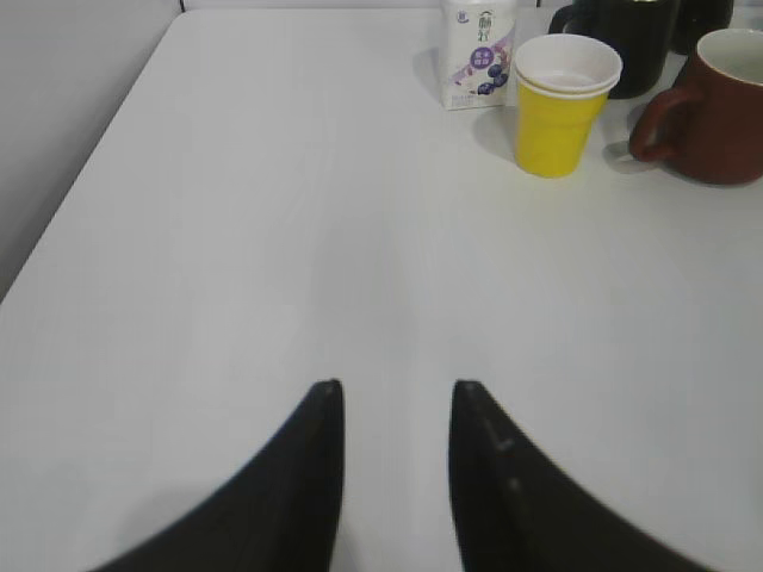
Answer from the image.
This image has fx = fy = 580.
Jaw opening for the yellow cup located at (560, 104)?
5.8 cm

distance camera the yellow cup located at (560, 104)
39.3 cm

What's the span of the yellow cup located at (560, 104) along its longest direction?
9.9 cm

